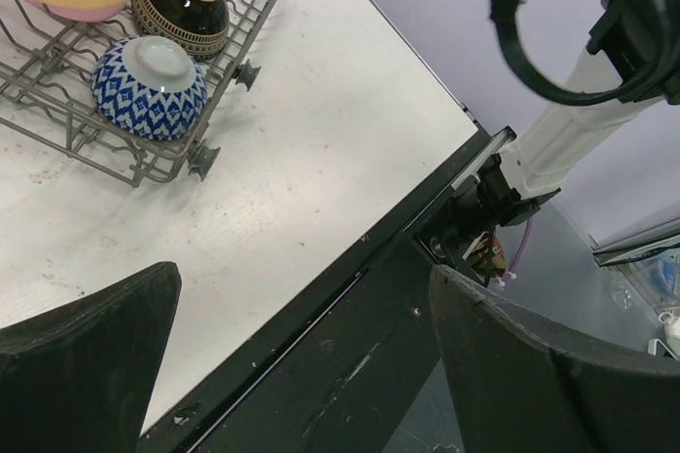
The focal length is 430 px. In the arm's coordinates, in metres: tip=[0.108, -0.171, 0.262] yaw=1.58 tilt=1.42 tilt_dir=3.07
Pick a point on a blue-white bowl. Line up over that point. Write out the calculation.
Blue-white bowl: pixel (150, 86)
Going straight down, the gripper lands at: (156, 377)
Offset right in the image ≈ -0.065 m
Offset up in the image ≈ 0.246 m
Image right, in the arm's axes = (cos(yaw), sin(yaw)) = (cos(1.58), sin(1.58)) = (-0.009, 1.000)
Image up, in the arm's axes = (-sin(yaw), cos(yaw)) = (-1.000, -0.009)
Move = offset right * image right + offset up * image up = -0.065 * (-0.009, 1.000) + 0.246 * (-1.000, -0.009) = (-0.245, -0.067) m
New position = tip + move = (0.108, -0.171) + (-0.245, -0.067) = (-0.137, -0.238) m
Distance to move = sqrt((-0.245)^2 + (-0.067)^2) = 0.254 m
Lined up already (within 0.02 m)? 0.254 >= 0.02, so no
